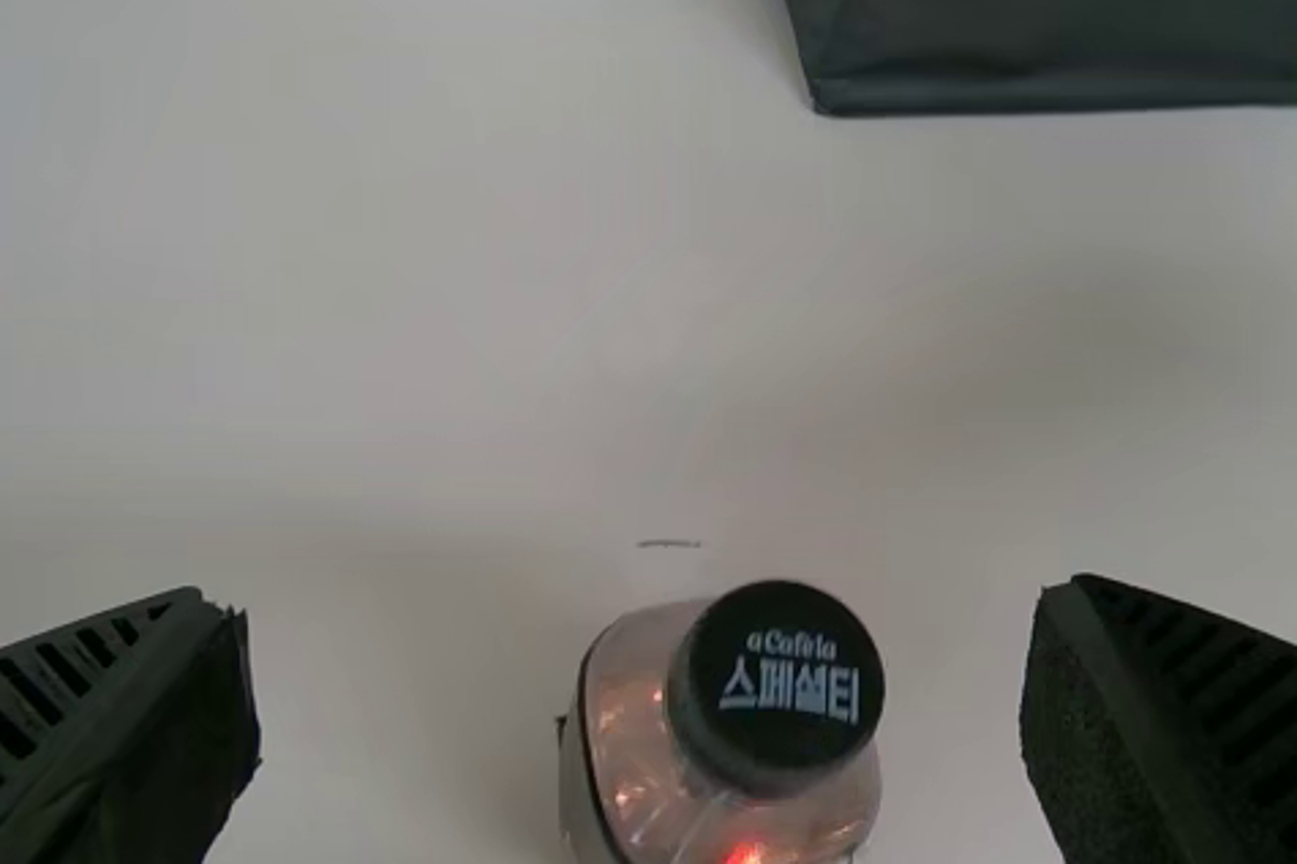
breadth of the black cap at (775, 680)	3.9 centimeters
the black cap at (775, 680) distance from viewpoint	19.6 centimeters
